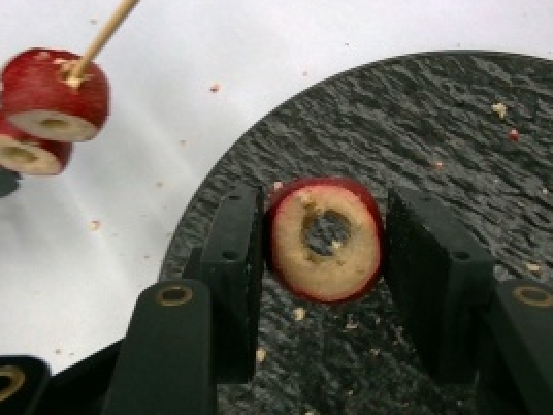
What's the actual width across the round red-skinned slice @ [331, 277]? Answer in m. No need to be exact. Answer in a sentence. The physical width of the round red-skinned slice @ [331, 277] comes out to 0.02 m.
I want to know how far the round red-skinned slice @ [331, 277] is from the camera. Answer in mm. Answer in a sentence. From where the picture was taken, the round red-skinned slice @ [331, 277] is about 83 mm away.
